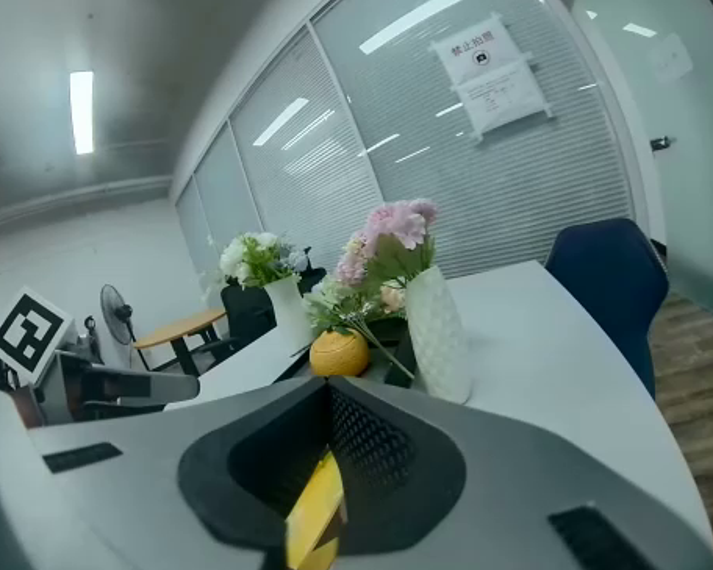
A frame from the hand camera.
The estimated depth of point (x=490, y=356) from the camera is 0.39 m.
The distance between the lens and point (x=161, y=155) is 2.38 m.
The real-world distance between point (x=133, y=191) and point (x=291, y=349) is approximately 3.97 m.
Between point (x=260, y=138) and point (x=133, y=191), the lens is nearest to point (x=260, y=138).
